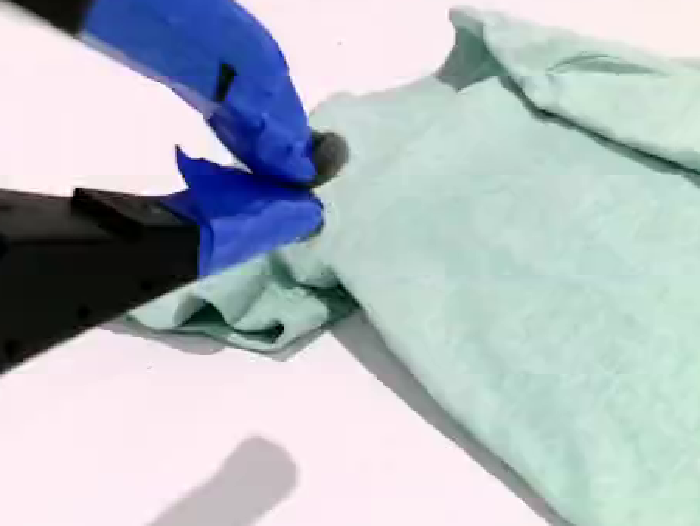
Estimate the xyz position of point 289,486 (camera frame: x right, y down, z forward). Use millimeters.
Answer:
(-13, 49, 137)

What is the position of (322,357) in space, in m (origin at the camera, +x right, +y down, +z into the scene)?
(-0.007, 0.025, 0.164)

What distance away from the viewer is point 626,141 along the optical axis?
0.682ft

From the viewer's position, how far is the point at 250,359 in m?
0.168

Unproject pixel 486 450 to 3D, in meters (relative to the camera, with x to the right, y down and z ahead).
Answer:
(0.030, 0.041, 0.136)

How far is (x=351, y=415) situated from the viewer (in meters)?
0.149

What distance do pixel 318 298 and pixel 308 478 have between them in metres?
0.055

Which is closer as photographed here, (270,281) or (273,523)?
(273,523)

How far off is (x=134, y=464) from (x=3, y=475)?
0.110 ft

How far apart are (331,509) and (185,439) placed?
0.138 feet

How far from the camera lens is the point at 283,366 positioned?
16.4 centimetres

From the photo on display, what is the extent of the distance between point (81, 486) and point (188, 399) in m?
0.031

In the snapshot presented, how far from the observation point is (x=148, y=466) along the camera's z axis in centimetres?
14.7

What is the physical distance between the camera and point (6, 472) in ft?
0.496

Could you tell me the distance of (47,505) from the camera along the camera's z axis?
0.142 m

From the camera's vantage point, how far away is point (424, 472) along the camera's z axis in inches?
5.30

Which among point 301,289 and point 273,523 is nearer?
point 273,523

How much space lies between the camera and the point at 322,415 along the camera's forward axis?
0.493ft

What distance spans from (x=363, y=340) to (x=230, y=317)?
0.039 meters

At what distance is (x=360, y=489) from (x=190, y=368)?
0.061 metres
